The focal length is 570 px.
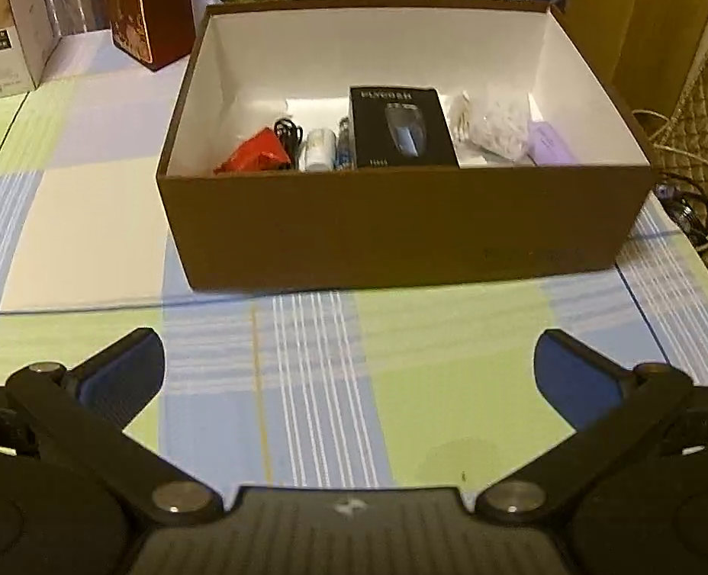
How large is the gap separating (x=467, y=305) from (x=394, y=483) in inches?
5.94

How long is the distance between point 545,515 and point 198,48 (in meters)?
0.47

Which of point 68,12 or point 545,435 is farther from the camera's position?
point 68,12

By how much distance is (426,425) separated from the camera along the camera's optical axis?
0.37 meters

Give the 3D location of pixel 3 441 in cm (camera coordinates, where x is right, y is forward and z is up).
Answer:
(-6.0, 8.3, -2.9)

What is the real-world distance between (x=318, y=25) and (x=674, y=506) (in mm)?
525

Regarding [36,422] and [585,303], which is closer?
[36,422]

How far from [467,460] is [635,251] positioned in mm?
246

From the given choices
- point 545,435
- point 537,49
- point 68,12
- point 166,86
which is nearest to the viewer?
point 545,435

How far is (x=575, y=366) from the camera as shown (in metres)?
0.11

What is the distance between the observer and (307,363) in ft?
1.30

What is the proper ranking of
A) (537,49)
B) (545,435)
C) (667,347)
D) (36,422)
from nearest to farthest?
(36,422), (545,435), (667,347), (537,49)

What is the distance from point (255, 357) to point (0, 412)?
1.047 feet

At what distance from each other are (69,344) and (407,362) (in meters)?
0.25

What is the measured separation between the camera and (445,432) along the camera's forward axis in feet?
1.20

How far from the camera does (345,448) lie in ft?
1.18

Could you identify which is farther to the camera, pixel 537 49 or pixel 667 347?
pixel 537 49

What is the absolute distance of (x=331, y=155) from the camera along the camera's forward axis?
491mm

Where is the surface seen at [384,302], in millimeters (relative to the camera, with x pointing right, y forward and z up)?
(23, 429, -11)

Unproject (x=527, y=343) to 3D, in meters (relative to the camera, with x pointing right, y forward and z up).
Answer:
(0.127, 0.406, -0.044)

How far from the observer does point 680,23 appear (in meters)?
0.83

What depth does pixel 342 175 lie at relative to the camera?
0.34 meters

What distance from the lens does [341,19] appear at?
0.49 metres
